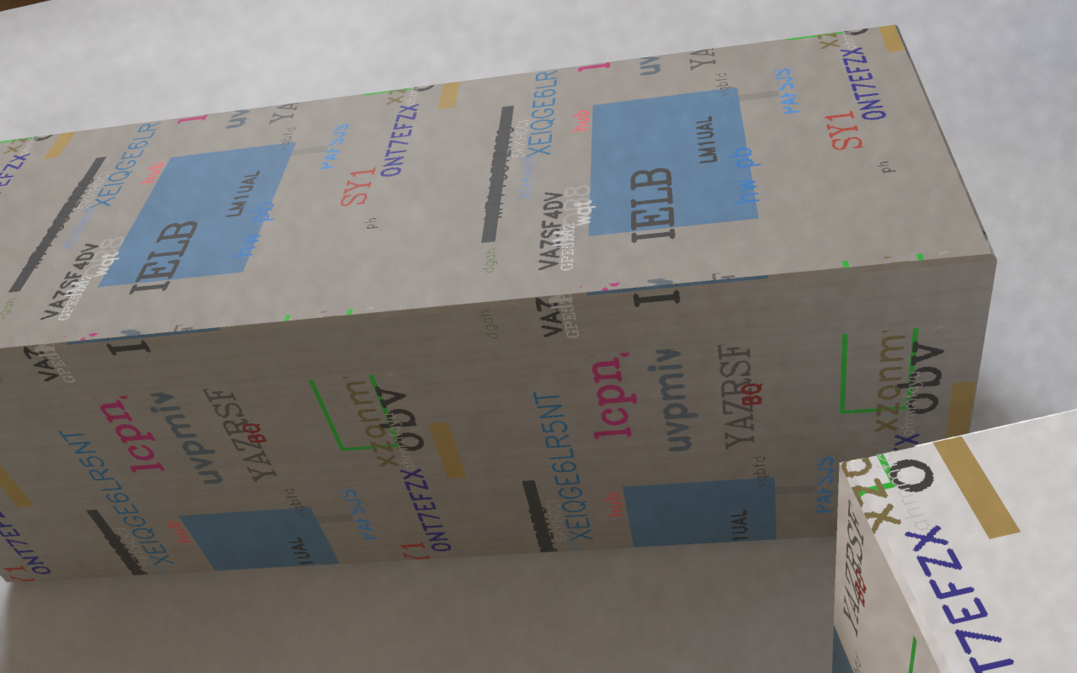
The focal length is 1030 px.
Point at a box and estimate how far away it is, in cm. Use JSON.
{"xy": [484, 315], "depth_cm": 17.6}
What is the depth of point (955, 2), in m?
0.36
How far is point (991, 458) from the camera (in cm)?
12.5
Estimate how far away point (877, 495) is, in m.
0.12
